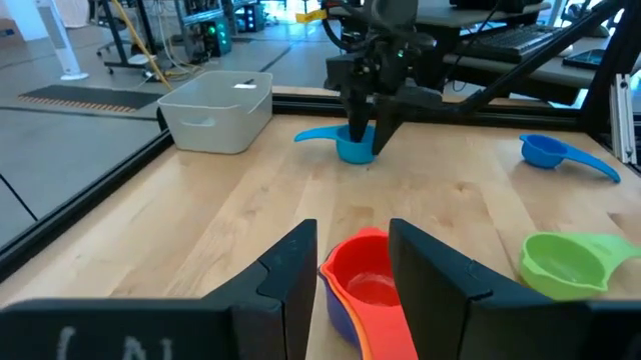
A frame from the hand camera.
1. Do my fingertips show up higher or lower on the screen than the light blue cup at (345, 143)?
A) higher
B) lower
B
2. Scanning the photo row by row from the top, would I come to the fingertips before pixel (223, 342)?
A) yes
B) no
A
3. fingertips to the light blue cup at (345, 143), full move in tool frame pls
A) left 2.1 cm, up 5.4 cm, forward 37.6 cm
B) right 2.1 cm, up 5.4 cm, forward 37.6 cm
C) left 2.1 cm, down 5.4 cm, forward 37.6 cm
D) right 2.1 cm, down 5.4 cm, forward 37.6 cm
D
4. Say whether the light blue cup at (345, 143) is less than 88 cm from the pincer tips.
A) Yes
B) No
A
